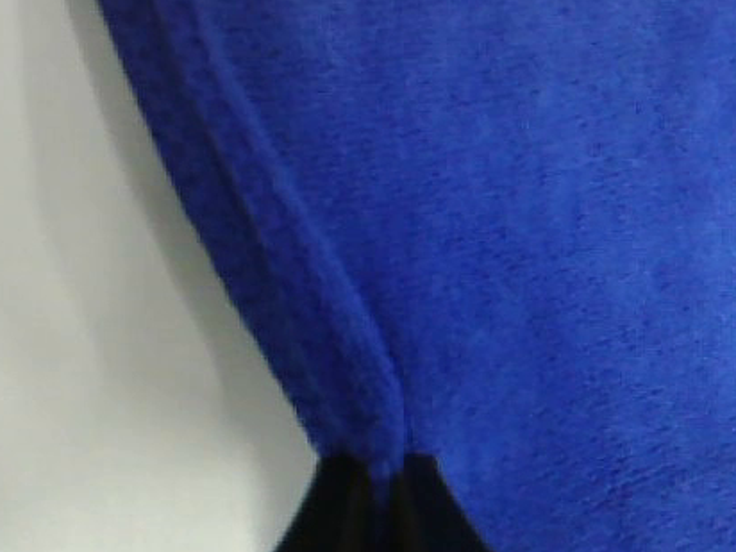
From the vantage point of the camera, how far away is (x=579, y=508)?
0.518 feet

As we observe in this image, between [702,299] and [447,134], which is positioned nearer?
[447,134]

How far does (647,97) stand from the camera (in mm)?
159

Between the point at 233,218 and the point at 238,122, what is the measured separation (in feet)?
0.046

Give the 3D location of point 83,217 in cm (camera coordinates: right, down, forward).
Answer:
(-4.0, -0.8, 12.4)

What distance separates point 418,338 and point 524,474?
0.109ft

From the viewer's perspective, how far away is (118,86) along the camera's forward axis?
4.85 inches

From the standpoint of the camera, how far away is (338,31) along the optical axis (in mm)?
136

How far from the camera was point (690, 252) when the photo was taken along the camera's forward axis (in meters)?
0.166

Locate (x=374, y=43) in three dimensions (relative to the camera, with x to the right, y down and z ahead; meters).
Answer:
(0.001, -0.036, 0.139)

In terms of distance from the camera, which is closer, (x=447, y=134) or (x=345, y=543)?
(x=345, y=543)

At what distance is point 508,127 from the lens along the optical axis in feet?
0.490

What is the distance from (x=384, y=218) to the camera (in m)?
0.141

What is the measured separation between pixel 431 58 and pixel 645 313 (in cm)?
6.2

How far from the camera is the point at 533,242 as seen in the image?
0.153 meters

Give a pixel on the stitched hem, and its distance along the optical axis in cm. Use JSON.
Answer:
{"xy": [252, 224], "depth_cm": 12.9}

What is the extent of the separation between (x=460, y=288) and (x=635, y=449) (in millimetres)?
48

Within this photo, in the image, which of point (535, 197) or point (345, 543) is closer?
point (345, 543)
